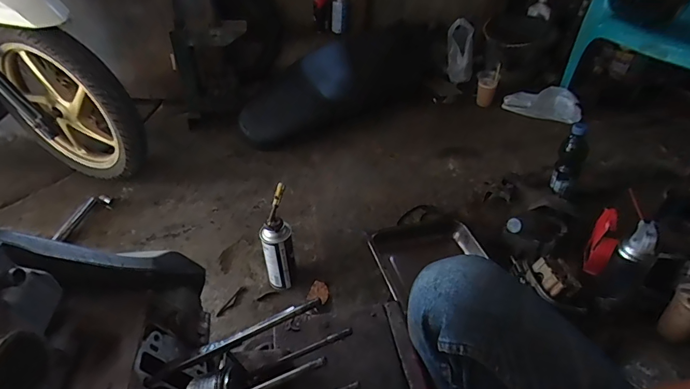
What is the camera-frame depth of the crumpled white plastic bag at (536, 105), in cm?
145.9
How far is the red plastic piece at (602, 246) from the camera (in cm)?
90.5
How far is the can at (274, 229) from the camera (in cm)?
92.8
